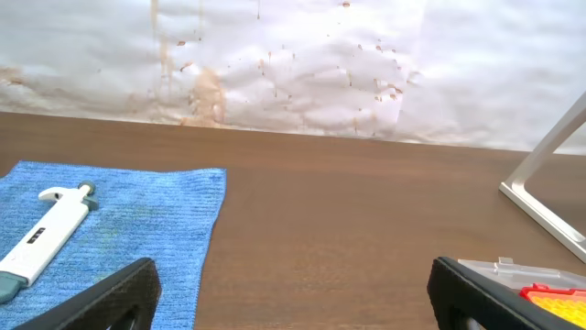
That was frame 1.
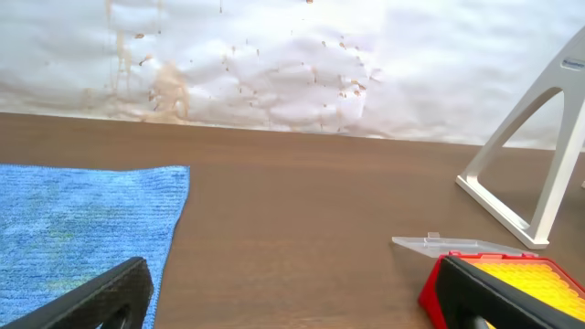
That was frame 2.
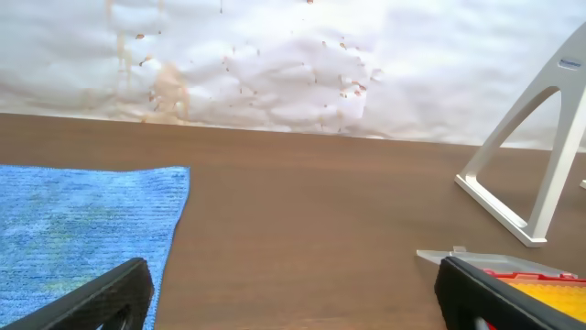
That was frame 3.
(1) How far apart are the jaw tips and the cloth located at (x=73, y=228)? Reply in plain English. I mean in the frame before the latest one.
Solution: roughly 31.4 cm
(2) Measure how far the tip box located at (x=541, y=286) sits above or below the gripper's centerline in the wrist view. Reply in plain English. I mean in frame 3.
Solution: Offset is 13.5 cm down.
